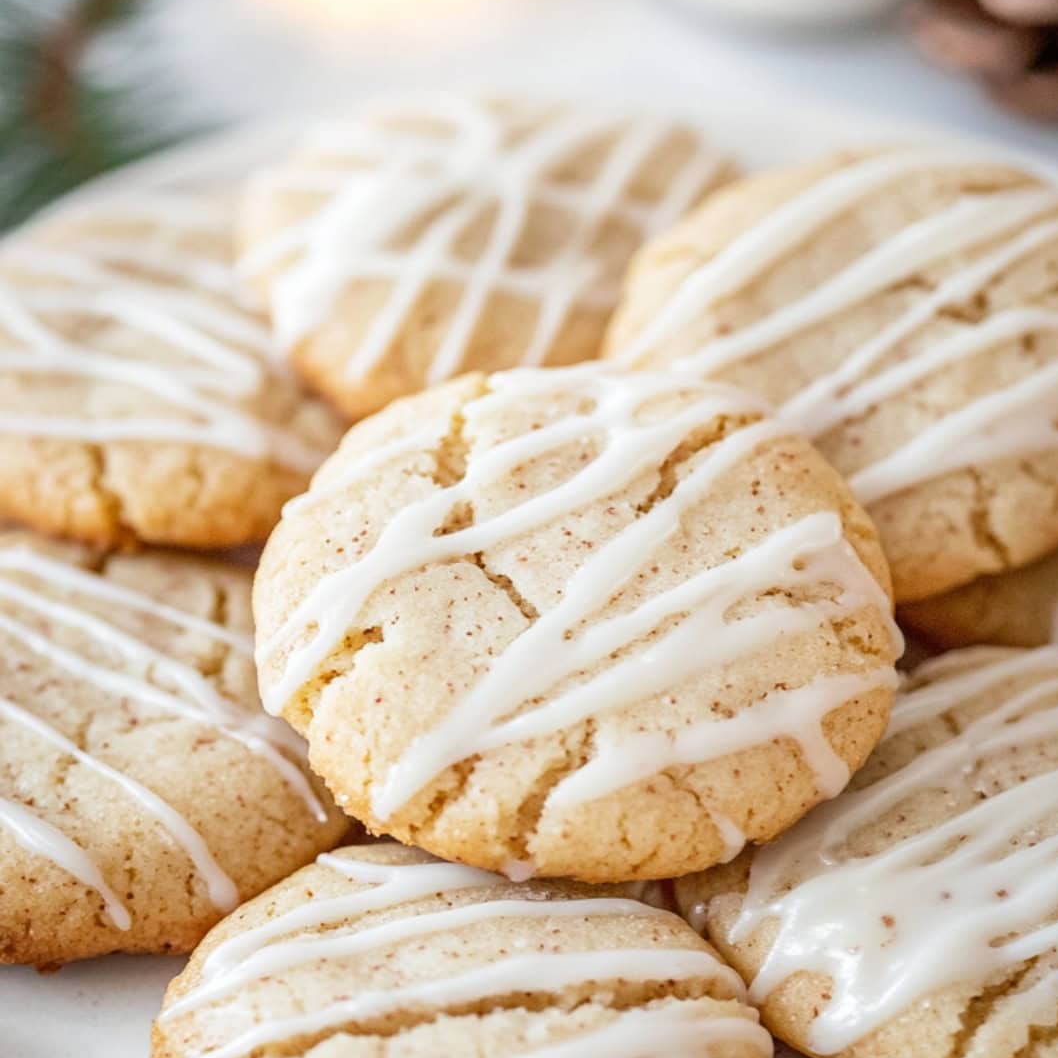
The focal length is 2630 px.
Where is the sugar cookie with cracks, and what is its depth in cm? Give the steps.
Position in the image: (580, 624)
Edge pixels: (256, 608), (893, 641)
Span in the image = sqrt((893 - 256)^2 + (641 - 608)^2) = 638 px
Real span ≈ 7.4 cm
Depth = focal length * real span / span in the image = 2630 * 7.4 / 638 = 30.5 cm
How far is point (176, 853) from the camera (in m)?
0.31
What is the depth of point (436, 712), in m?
0.30
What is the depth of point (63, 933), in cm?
30.8
